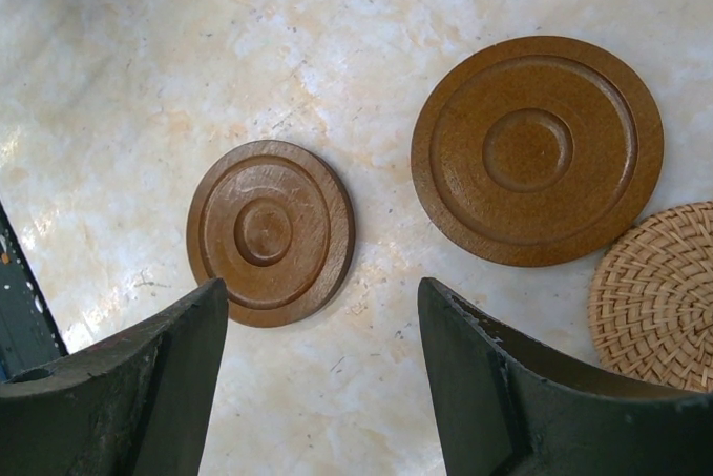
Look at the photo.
> Gust hitting the dark brown coaster located at (536, 144) on its centre-facing side: would it move right or left in the photo?
right
> To group a napkin with the tan woven coaster located at (682, 303), which side of the photo, left or right, should it be placed on?
right
